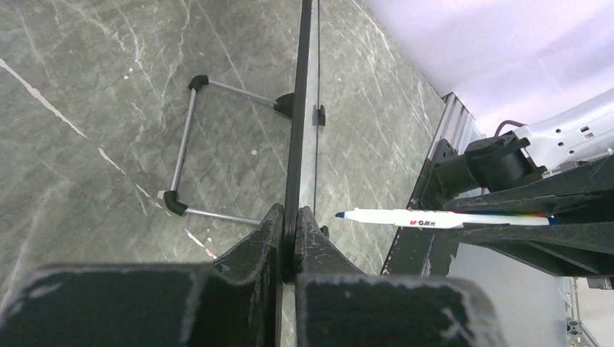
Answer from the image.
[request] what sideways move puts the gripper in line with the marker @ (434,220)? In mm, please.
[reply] 80 millimeters to the right, approximately.
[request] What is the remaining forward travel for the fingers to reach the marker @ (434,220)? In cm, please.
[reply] Close to 1.4 centimeters.
